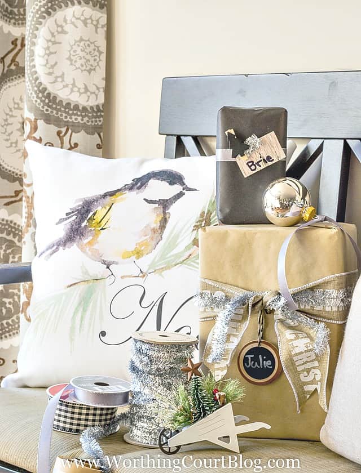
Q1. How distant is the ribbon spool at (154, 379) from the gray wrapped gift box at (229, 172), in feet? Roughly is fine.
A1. 1

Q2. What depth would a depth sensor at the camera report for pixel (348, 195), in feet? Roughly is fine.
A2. 5

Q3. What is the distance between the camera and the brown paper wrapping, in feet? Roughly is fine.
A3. 4

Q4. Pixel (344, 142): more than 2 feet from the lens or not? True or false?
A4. true

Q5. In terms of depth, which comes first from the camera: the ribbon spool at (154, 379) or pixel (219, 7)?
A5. ribbon spool at (154, 379)

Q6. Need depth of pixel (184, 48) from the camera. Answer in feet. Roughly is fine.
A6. 6

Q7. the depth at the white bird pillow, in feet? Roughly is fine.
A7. 5

